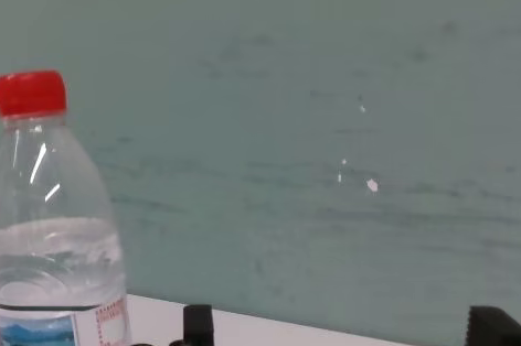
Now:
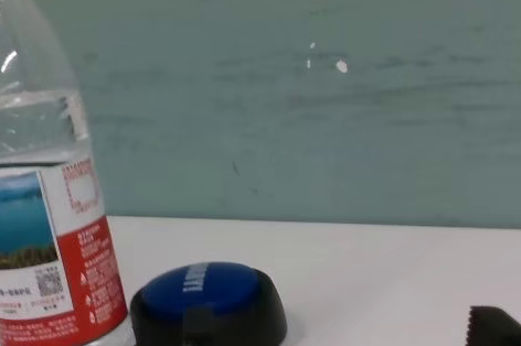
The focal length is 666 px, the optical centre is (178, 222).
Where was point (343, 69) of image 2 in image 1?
[374, 188]
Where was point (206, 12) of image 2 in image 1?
[242, 116]
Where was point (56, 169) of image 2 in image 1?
[90, 312]
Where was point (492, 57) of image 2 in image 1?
out of view
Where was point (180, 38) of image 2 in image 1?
[214, 136]
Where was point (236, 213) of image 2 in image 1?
[256, 309]
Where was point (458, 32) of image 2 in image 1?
[490, 169]
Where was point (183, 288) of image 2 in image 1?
out of view
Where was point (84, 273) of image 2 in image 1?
out of view
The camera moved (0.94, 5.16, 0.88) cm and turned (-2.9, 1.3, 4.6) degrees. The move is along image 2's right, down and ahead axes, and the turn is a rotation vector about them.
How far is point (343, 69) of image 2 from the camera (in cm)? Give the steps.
Same point in image 1: (374, 188)
Lens distortion: small
Corrected for the turn = (374, 188) rotated by (2.9, -1.3, -4.6) degrees = (354, 139)
Disparity in y = 139 - 69 = 70 px
Pixels from centre = 139 - 222 = -83 px
Depth = (focal length * move down - pixels from centre * move ahead) / disparity = (666 * 5.16 - (-83) * 0.88) / 70 = (3436.56 - (-73.04)) / 70 = 3509.6 / 70 = 50.1 cm
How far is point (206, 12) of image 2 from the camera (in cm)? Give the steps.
Same point in image 1: (242, 116)
Lens distortion: small
Corrected for the turn = (242, 116) rotated by (2.9, -1.3, -4.6) degrees = (217, 77)
Disparity in y = 77 - 12 = 65 px
Pixels from centre = 77 - 222 = -145 px
Depth = (focal length * move down - pixels from centre * move ahead) / disparity = (666 * 5.16 - (-145) * 0.88) / 65 = (3436.56 - (-127.6)) / 65 = 3564.16 / 65 = 54.8 cm
